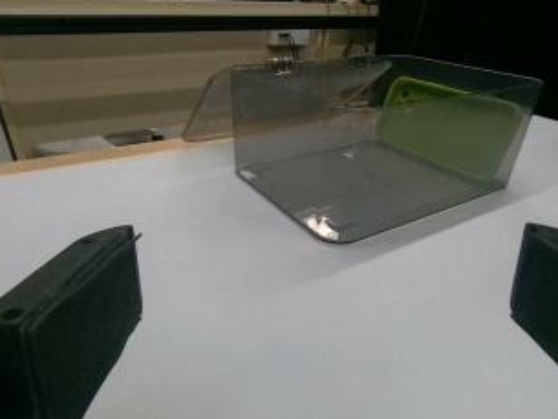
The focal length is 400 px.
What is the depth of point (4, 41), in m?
1.100
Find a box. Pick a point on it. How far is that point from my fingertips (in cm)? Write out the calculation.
Where the fingertips would meet: pixel (316, 242), depth ≈ 11.4 cm
Box: pixel (377, 138), depth ≈ 25.2 cm
Forward = object depth − fingertip depth = 25.2 − 11.4 = 13.8 cm
Right of the fingertips ≈ 5.1 cm
Down from the fingertips ≈ -5.7 cm
Straight-line distance = √(forward² + right² + down²) = √(13.8² + 5.1² + (-5.7)²) = 15.8 cm
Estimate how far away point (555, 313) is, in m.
0.082
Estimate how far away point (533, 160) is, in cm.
44.7
